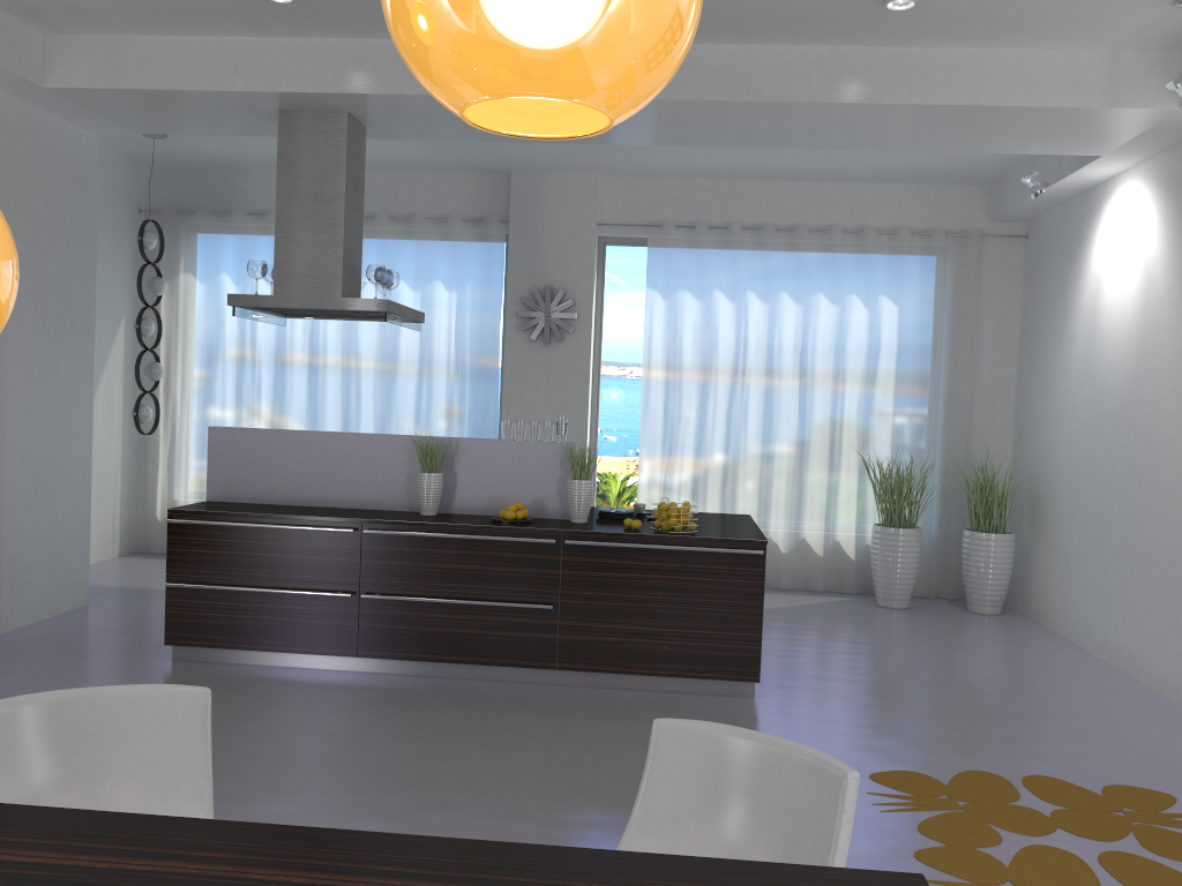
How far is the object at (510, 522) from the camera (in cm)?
577.0
